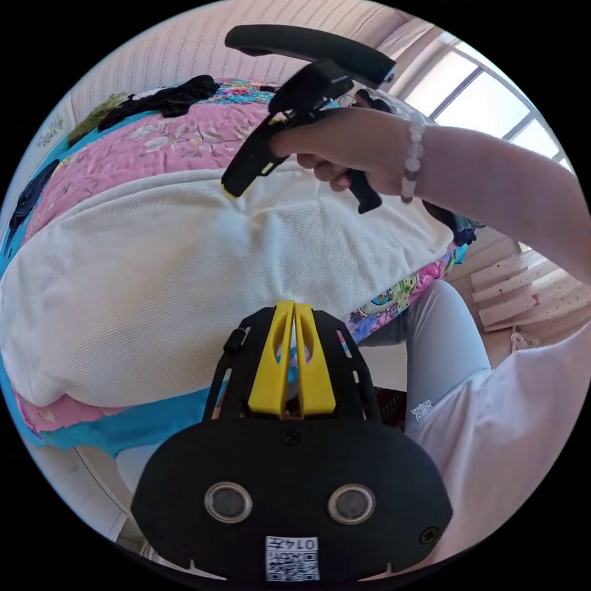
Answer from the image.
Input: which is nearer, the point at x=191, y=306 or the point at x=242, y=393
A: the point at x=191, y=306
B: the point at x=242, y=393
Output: B
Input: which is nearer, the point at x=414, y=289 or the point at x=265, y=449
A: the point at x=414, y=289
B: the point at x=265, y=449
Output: B
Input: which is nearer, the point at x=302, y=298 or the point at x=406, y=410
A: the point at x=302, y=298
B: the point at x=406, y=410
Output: A
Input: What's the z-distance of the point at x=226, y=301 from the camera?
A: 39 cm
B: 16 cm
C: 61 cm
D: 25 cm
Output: B
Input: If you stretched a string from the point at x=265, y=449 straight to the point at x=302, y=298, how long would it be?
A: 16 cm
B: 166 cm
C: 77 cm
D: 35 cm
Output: A
